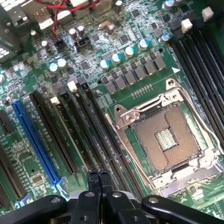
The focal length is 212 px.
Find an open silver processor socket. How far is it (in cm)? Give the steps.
Pixel: (169, 139)
Endpoints: (147, 101), (191, 179)
Apparent span = sqrt((191 - 147)**2 + (179 - 101)**2) = 90 px
Actual span ~ 8.3 cm
Depth = focal length * actual span / apparent span = 212 * 8.3 / 90 = 19.6 cm
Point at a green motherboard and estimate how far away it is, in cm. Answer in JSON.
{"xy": [136, 57], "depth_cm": 20.5}
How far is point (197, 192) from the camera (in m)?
0.21
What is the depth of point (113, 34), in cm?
20.5
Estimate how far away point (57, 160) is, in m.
0.22
